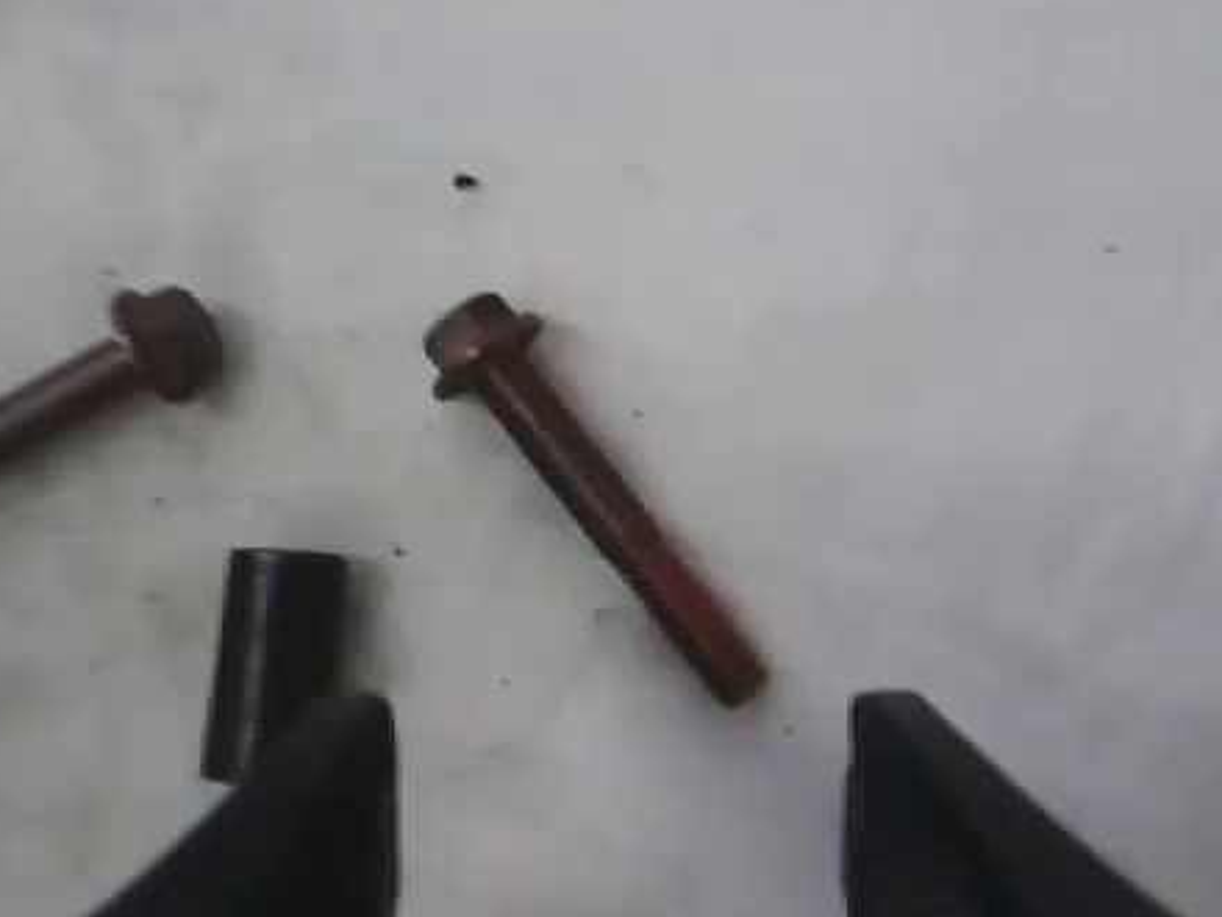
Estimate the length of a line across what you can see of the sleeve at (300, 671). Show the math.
Actual span ~ 2.1 cm
Edge pixels: (216, 660), (348, 678)
Span in the image = sqrt((348 - 216)**2 + (678 - 660)**2) = 133 px
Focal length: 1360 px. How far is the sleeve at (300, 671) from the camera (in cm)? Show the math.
Distance from the camera = focal length * actual span / span in the image = 1360 * 2.1 / 133 = 21.5 cm
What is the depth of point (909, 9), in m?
0.22
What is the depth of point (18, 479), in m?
0.22
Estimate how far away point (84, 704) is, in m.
0.21
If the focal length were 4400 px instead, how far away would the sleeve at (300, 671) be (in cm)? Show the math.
Distance from the camera = focal length * actual span / span in the image = 4400 * 2.1 / 133 = 69.5 cm
